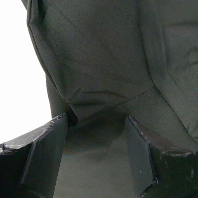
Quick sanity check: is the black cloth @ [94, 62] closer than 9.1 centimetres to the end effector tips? Yes
